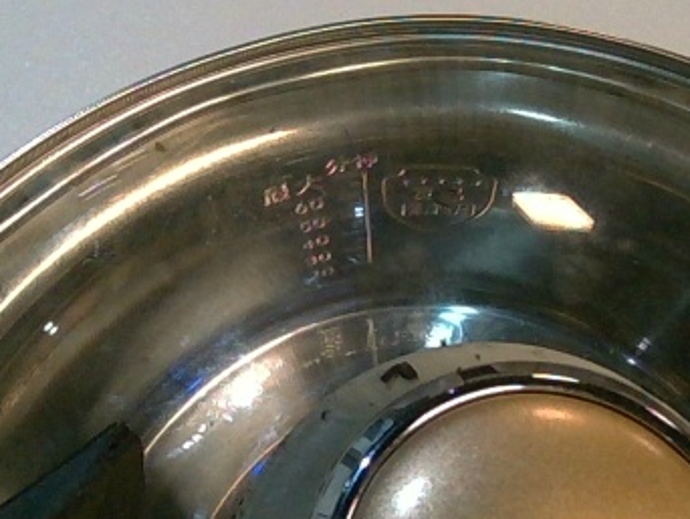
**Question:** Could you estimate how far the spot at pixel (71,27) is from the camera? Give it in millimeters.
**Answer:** 380 millimeters

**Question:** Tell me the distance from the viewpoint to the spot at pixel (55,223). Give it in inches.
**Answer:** 6.3 inches

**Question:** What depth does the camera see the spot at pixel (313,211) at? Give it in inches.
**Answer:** 7.3 inches

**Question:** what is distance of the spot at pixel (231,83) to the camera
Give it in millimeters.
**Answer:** 170 millimeters

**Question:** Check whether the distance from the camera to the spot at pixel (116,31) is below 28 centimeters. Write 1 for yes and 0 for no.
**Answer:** 0

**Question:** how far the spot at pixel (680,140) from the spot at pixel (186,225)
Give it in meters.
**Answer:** 0.107 meters

